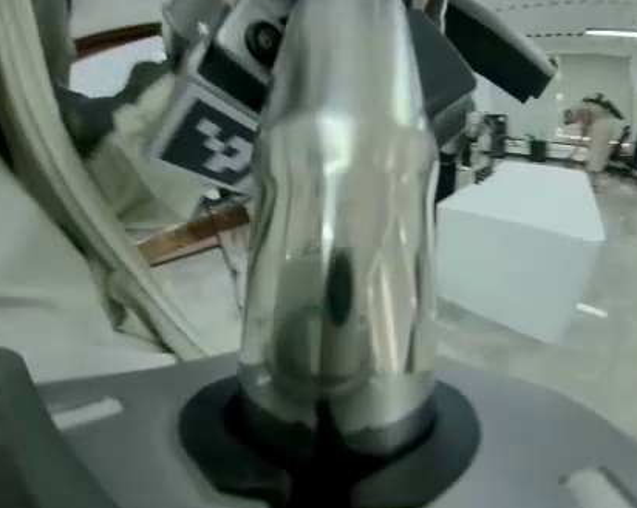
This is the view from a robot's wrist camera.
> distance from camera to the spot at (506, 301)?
roughly 88.9cm
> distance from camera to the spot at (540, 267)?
roughly 70.2cm
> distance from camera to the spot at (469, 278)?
roughly 101.4cm
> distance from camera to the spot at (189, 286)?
roughly 181.3cm
